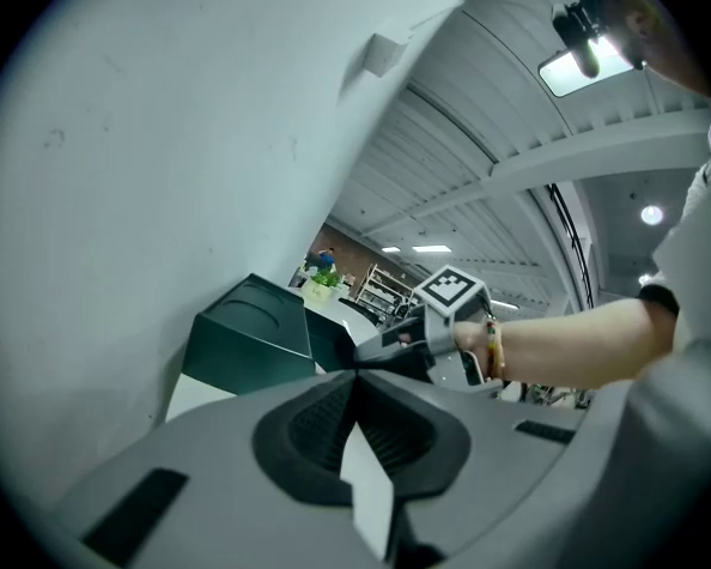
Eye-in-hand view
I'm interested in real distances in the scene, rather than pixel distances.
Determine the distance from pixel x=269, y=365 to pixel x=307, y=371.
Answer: Roughly 4.2 cm
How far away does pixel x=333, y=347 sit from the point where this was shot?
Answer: Roughly 43.1 cm
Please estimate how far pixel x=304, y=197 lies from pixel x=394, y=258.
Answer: Roughly 413.6 cm
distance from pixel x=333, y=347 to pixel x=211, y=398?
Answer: Roughly 30.9 cm
